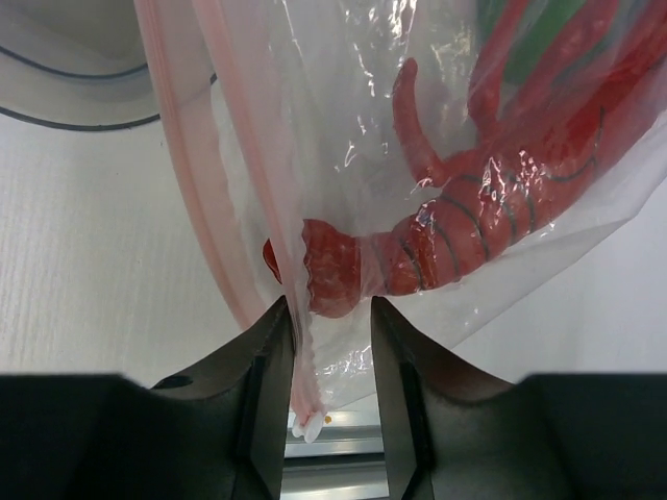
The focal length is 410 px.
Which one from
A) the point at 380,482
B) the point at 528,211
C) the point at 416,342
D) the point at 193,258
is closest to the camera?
the point at 416,342

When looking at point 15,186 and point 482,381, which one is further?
point 15,186

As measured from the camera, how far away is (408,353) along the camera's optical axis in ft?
0.30

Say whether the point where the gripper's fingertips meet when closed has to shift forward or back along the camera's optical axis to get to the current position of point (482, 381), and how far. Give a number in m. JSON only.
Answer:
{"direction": "back", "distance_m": 0.074}

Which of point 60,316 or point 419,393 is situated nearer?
point 419,393

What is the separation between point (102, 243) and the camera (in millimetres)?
181

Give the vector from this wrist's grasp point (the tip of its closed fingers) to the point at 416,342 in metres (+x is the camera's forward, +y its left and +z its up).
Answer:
(-0.048, -0.021, -0.002)

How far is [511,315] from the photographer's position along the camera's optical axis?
27.2 centimetres

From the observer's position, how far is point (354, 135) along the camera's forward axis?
21.9 cm

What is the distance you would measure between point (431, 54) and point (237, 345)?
19.9 centimetres

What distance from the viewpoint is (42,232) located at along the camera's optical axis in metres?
0.17

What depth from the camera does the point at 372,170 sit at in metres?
0.22

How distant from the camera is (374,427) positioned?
0.814ft

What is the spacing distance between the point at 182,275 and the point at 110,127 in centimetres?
7.3

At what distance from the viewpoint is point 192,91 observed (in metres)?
0.18

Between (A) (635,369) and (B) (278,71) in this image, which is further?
(A) (635,369)

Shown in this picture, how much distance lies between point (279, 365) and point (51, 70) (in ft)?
0.53

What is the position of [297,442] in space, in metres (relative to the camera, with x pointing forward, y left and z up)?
(0.234, 0.023, -0.108)

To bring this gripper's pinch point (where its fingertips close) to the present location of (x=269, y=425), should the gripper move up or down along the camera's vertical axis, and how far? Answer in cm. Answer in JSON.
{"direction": "down", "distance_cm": 1.7}

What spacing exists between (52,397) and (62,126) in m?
0.18

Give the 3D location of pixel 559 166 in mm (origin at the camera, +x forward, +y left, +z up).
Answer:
(165, -90, 36)

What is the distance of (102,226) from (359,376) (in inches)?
5.61

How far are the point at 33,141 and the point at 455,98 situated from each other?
203 millimetres

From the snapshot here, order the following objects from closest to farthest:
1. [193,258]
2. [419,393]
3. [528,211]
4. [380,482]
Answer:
1. [419,393]
2. [528,211]
3. [193,258]
4. [380,482]

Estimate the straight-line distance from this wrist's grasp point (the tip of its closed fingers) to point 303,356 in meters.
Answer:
0.03

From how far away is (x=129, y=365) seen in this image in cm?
18.9

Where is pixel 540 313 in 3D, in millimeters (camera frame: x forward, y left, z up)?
(282, -141, -41)
